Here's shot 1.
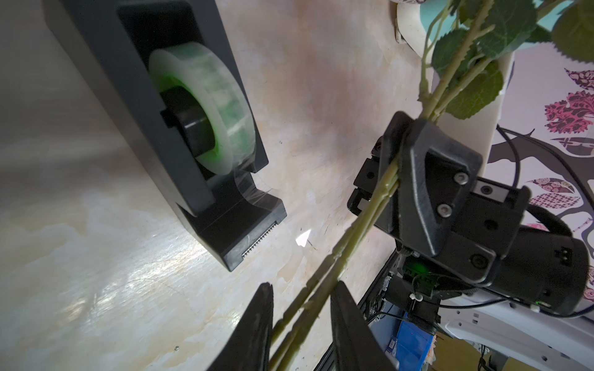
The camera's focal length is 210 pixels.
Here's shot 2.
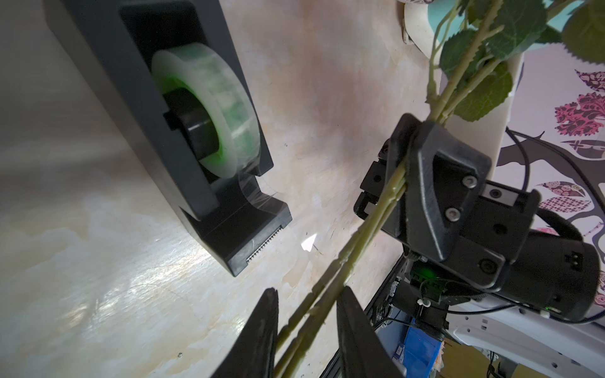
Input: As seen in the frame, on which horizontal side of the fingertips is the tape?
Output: Left
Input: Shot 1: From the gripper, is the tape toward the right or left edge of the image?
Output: Left
